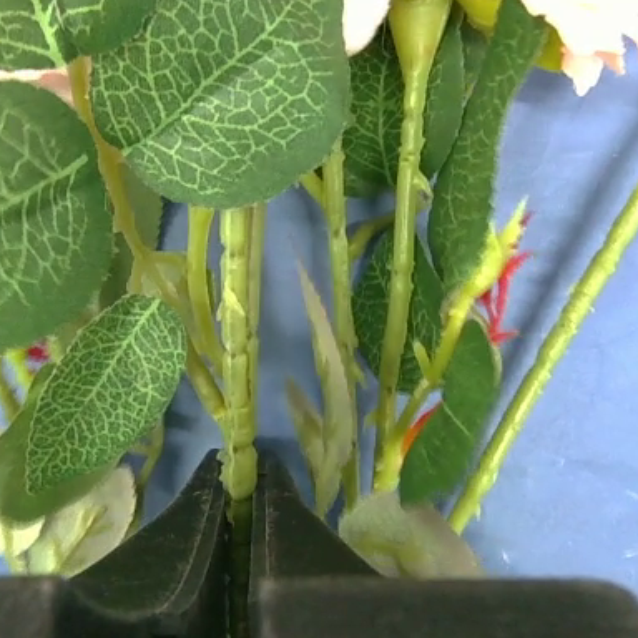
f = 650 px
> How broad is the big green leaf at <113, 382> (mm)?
18 mm
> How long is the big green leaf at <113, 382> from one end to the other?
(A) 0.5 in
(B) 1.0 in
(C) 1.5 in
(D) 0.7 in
C
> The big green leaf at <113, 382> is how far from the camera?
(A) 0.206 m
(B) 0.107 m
B
